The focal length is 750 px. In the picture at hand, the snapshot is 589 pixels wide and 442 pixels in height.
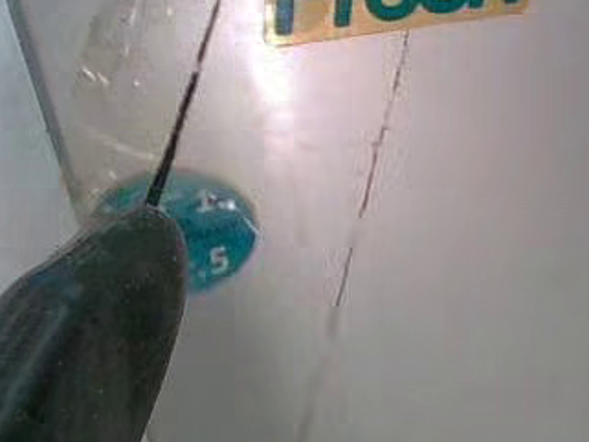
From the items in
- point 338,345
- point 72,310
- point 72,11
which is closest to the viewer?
point 72,310

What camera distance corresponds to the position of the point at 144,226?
96mm

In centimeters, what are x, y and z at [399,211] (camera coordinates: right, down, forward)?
(4.0, -0.4, 28.5)

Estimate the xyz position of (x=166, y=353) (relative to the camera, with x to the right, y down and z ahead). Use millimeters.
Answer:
(-16, 17, 98)

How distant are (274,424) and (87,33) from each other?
187 millimetres

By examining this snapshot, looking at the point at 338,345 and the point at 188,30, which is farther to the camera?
the point at 338,345

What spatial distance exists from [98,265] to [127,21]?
6.94 inches

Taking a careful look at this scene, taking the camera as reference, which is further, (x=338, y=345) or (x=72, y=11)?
(x=338, y=345)

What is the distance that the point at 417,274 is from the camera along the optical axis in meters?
0.30

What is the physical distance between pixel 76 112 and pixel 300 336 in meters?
0.13

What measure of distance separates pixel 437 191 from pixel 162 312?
0.665ft

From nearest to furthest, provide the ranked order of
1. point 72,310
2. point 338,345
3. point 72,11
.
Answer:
point 72,310, point 72,11, point 338,345

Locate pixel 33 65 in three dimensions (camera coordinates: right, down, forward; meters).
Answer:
(-0.084, -0.051, 0.248)

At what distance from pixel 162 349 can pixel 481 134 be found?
20.1 centimetres

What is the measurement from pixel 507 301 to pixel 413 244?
0.175 ft

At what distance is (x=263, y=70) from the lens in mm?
251

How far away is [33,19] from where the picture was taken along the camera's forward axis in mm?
240

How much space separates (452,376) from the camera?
33.2 cm

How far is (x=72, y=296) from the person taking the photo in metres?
0.07

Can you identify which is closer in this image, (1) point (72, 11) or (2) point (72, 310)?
(2) point (72, 310)

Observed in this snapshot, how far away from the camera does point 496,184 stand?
0.928 feet

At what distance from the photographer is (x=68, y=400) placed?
68 mm

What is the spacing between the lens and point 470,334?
32.0 centimetres
